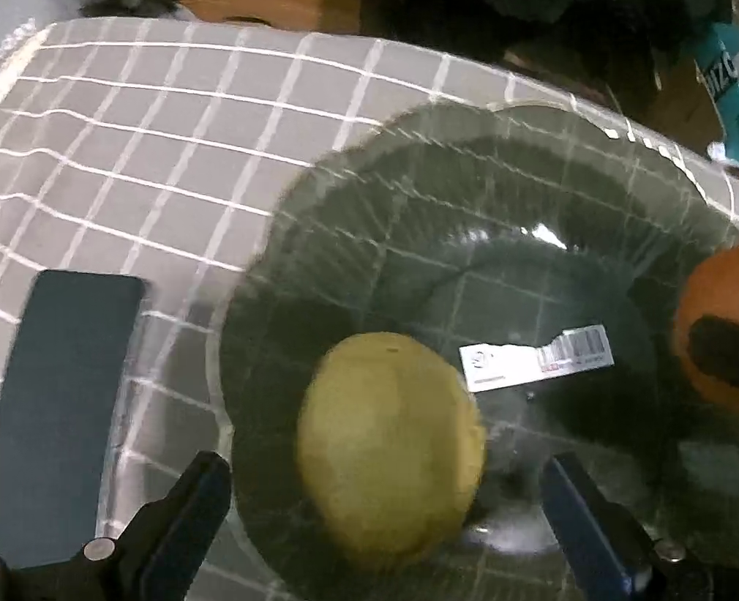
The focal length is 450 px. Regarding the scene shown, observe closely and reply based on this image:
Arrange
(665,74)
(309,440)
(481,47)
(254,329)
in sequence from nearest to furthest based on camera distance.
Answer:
(309,440)
(254,329)
(665,74)
(481,47)

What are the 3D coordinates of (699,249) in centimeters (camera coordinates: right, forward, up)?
(16.1, 17.6, 2.8)

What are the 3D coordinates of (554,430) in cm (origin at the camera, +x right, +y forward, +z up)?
(8.2, 17.9, -5.6)

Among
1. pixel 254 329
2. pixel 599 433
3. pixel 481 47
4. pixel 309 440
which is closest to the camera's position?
pixel 309 440

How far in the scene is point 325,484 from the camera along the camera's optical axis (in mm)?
118

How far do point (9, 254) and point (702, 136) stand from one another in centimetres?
62.7

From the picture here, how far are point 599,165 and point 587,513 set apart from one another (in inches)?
6.75

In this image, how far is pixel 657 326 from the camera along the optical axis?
19.3 centimetres

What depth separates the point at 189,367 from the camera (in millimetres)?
188

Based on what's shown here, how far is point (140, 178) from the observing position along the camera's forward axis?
0.22 meters

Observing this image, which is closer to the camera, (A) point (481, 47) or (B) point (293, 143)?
(B) point (293, 143)

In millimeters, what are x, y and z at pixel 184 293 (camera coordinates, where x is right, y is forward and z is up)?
(-88, 201, 4)

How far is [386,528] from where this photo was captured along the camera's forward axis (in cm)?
11.1

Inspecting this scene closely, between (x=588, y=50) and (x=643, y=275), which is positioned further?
(x=588, y=50)

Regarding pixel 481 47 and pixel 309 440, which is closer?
pixel 309 440

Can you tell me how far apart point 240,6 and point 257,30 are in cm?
49.5

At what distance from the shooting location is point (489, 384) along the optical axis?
0.614 feet

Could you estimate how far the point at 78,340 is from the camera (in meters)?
0.18

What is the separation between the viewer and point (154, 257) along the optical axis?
0.21 m

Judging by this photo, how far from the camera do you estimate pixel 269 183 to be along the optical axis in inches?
8.71

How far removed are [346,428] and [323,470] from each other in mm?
14

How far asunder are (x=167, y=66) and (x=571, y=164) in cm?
24.4

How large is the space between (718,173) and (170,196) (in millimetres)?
338
